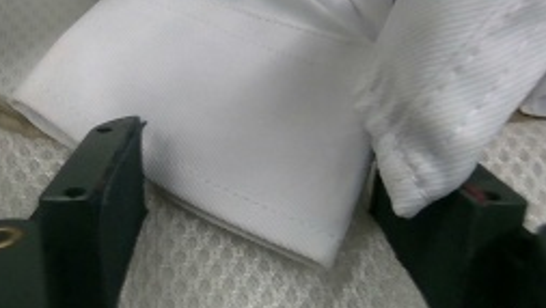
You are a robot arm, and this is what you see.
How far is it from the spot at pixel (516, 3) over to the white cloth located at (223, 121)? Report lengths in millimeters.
roughly 59mm

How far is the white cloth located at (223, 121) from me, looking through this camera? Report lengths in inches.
Somewhere near 4.1in.

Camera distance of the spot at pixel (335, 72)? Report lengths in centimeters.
It's roughly 10.9cm from the lens.

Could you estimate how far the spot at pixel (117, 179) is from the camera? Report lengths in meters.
It's roughly 0.075m from the lens.

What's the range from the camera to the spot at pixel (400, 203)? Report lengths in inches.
Roughly 3.2in from the viewpoint.

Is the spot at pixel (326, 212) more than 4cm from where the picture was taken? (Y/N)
Y.

